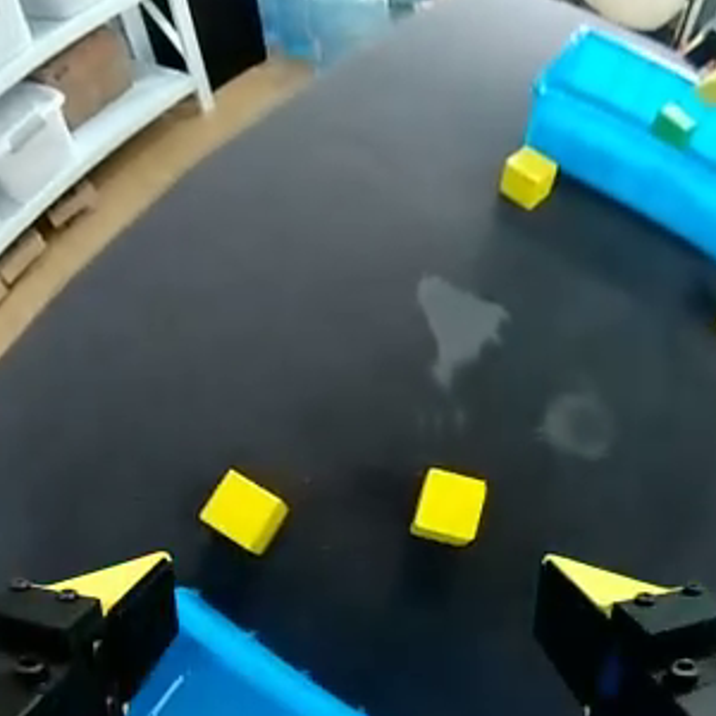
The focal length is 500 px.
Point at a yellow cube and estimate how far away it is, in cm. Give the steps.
Location: (452, 502)
Opposite edges: (441, 540), (458, 475)
Size in the image = sqrt((458 - 441)^2 + (540 - 475)^2) = 67 px
True size ≈ 3.3 cm
Distance from the camera = focal length * true size / size in the image = 500 * 3.3 / 67 = 24.6 cm
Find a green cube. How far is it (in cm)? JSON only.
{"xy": [674, 125], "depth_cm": 31.3}
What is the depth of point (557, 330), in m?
0.30
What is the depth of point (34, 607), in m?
0.06
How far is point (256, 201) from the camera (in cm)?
35.6
